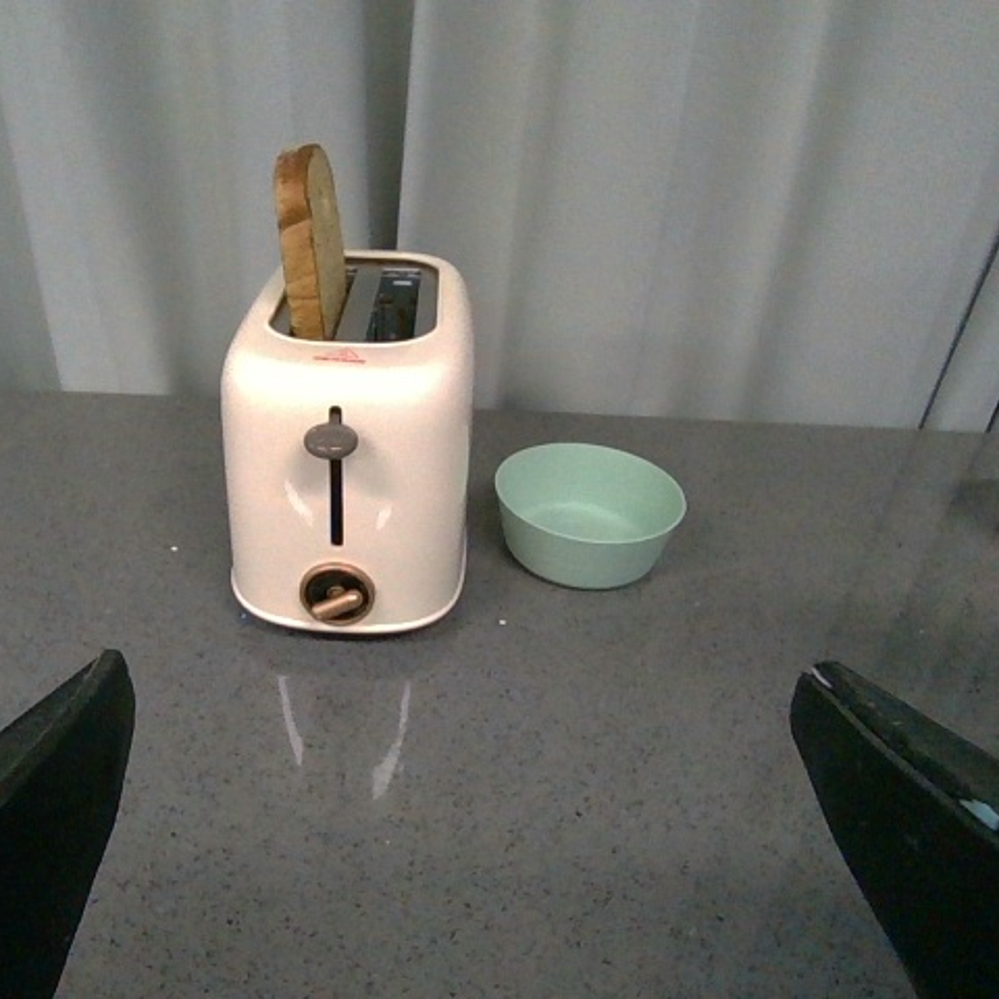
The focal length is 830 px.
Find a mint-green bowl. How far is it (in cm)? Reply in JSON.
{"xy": [594, 510], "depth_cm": 57.1}
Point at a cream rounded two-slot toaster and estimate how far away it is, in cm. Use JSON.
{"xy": [348, 427], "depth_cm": 37.6}
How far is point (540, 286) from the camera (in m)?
0.675
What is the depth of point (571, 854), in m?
0.355
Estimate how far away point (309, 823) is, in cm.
36.5
